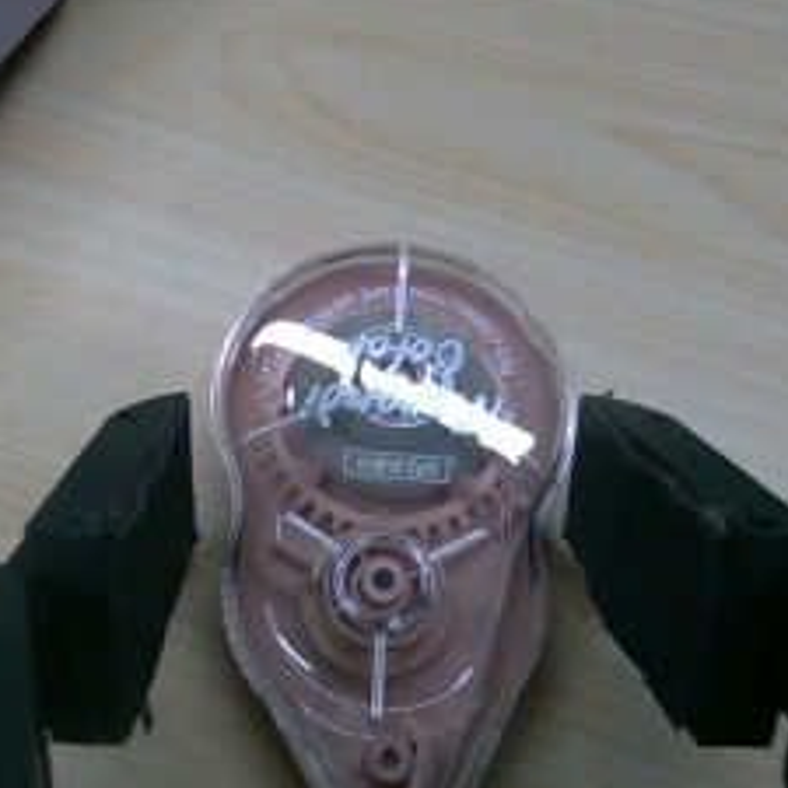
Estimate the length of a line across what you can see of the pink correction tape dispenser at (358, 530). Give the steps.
Physical size ≈ 3.9 cm
Opposite edges: (239, 530), (534, 530)
Apparent size = 534 - 239 = 295 px
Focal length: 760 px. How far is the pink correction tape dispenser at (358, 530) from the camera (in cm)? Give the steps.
Depth = focal length · physical size / apparent size = 760 · 3.9 / 295 = 10.0 cm
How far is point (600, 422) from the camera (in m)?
0.085
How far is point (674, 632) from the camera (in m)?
0.072
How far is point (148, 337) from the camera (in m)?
0.129
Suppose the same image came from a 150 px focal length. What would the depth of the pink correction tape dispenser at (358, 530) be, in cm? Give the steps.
Depth = focal length · physical size / apparent size = 150 · 3.9 / 295 = 2.0 cm
